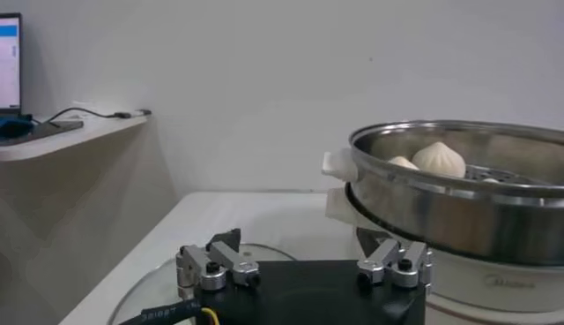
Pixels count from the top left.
**What depth does the camera see the surface at <23, 17> at? Reply in plain English.**
Somewhere near 697 mm.

**What depth does the camera see the surface at <276, 60> at? Reply in plain English.**
Somewhere near 665 mm.

**What depth does the camera see the surface at <531, 76> at? Reply in plain English.**
Somewhere near 614 mm.

**What depth does the camera see the surface at <449, 208> at? Reply in plain English.**
Somewhere near 252 mm.

**What depth does the camera see the surface at <441, 231> at? Reply in plain English.**
Somewhere near 263 mm.

**What depth does the camera see the surface at <508, 268> at? Reply in plain English.**
Somewhere near 243 mm.

**What's the depth of the surface at <249, 132> in this frame? Reply in plain English.**
Roughly 728 mm.

